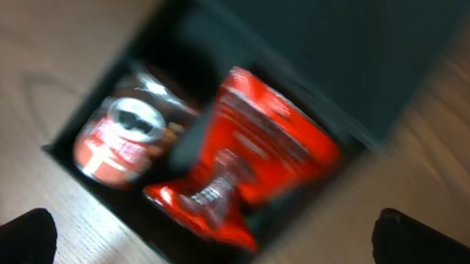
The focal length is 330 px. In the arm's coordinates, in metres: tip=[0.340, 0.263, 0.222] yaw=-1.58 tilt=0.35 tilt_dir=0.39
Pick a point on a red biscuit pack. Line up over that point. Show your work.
Red biscuit pack: pixel (268, 151)
Going straight down, the gripper lands at: (244, 130)
Gap right in the image ≈ 0.021 m
Gap up in the image ≈ -0.018 m
Image right, in the arm's axes = (cos(yaw), sin(yaw)) = (cos(-1.58), sin(-1.58)) = (-0.009, -1.000)
Image up, in the arm's axes = (-sin(yaw), cos(yaw)) = (1.000, -0.009)
Move = gap right × image right + gap up × image up = 0.021 × (-0.009, -1.000) + (-0.018) × (1.000, -0.009) = (-0.018, -0.021) m
Target = tip + move = (0.340, 0.263) + (-0.018, -0.021) = (0.322, 0.242) m
Distance to move = √((-0.018)² + (-0.021)²) = 0.028 m
Lined up to begin with (within 0.02 m)? 0.028 ≥ 0.02, so no
